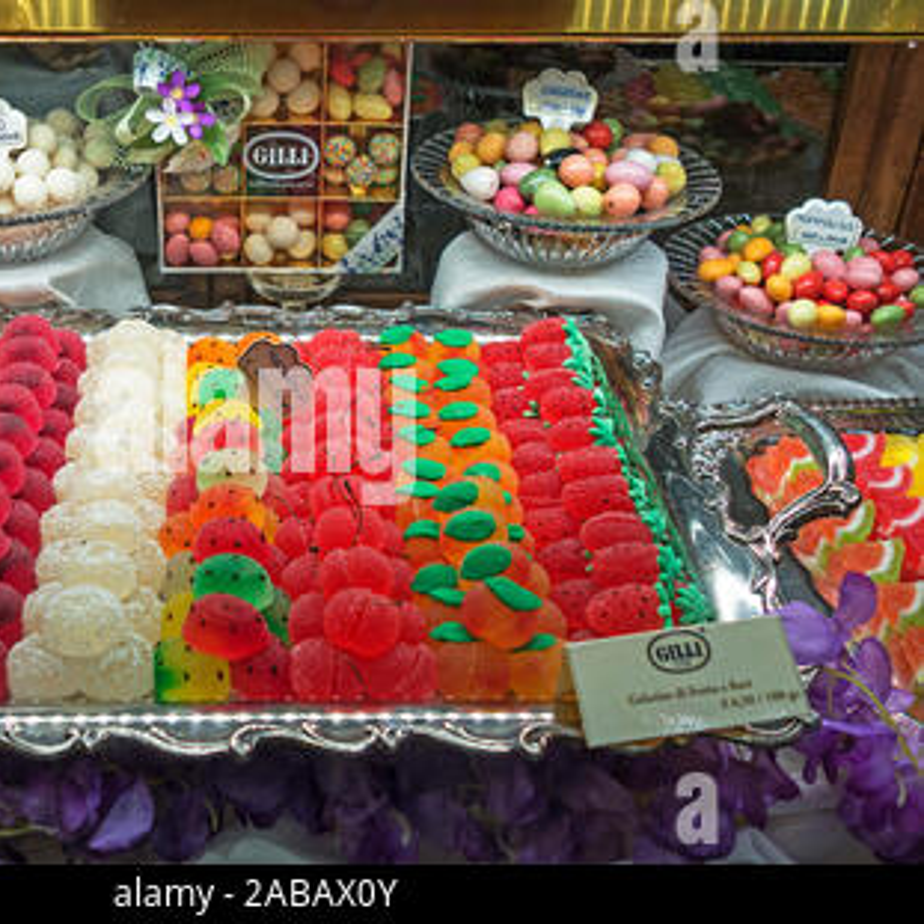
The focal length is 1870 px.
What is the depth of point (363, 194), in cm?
124.3
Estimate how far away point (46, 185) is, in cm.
125.6
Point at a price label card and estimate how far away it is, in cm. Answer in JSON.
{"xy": [684, 681], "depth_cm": 86.7}
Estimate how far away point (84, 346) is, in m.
1.164
